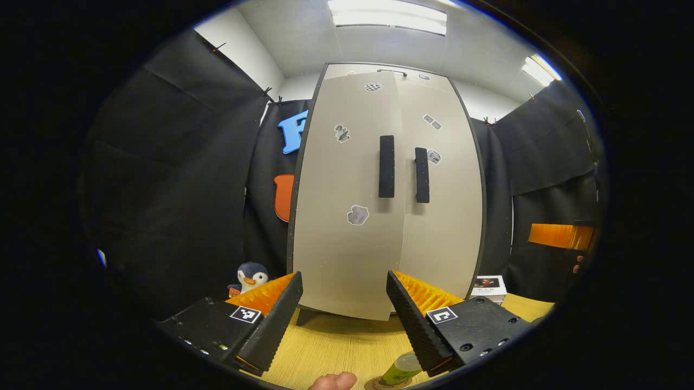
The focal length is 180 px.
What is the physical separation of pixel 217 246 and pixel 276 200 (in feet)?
1.438

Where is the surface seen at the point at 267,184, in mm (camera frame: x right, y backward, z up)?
(-457, -918, 82)

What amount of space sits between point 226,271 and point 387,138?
973mm

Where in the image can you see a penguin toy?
(250,277)

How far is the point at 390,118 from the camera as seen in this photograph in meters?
0.380

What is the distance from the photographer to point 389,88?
40.1cm

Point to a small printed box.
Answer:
[489, 287]

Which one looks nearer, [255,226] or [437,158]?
[437,158]

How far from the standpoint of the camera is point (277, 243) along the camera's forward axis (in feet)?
2.862

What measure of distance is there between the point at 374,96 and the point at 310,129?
0.211 m

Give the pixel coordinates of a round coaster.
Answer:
(377, 388)

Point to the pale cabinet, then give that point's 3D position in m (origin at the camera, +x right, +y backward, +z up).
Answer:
(347, 244), at (0.001, -0.355, -0.114)

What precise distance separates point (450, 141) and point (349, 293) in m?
0.510

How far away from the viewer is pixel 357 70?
49.1cm

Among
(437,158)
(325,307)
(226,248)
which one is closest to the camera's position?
(325,307)

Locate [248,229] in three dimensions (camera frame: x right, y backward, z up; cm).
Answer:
(-55.8, -85.4, -20.8)

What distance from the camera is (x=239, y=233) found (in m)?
0.808

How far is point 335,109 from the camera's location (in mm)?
428

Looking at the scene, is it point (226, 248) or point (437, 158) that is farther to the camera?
point (226, 248)

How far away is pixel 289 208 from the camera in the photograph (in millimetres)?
906

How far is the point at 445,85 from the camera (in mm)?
446

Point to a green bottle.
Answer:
(401, 368)
